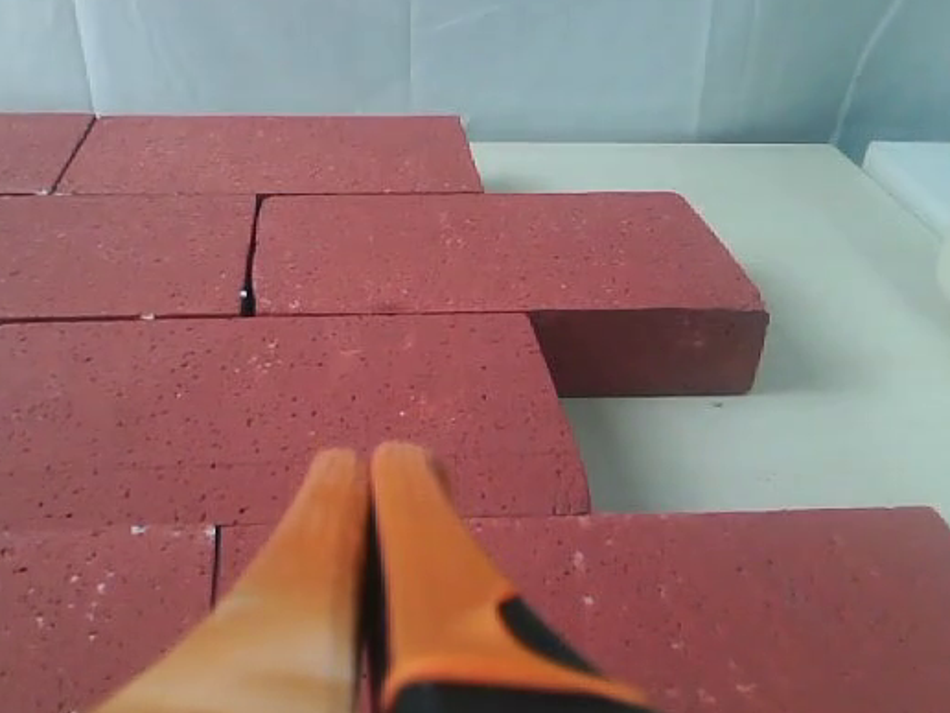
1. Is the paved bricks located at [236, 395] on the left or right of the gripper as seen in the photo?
Left!
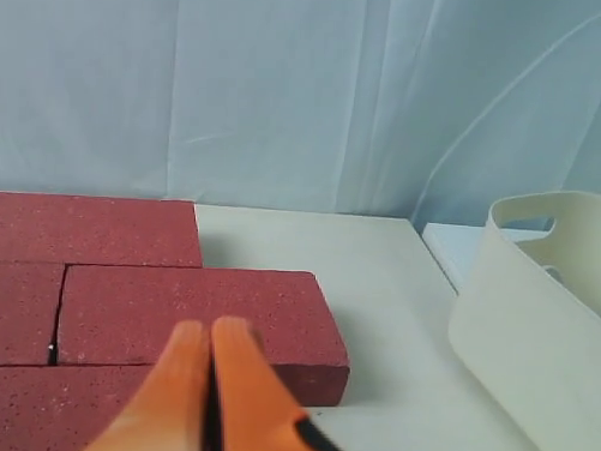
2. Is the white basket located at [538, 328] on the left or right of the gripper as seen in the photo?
Right!
